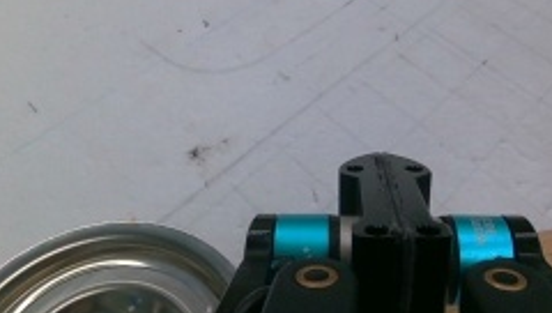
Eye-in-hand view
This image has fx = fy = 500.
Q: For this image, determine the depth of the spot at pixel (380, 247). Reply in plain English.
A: About 7.1 cm from the camera.
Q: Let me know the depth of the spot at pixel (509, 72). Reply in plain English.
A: Somewhere near 17.5 cm.
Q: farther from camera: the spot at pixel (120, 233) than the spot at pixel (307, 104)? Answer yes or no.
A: No.
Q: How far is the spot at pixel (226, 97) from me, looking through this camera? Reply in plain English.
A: The depth is 17.2 cm.
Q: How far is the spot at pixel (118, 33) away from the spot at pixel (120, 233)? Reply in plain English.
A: About 8.5 cm.
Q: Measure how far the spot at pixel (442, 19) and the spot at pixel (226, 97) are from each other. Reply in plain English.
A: It comes to 9.0 cm.
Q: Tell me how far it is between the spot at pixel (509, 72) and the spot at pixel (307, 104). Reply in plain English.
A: About 7.6 cm apart.
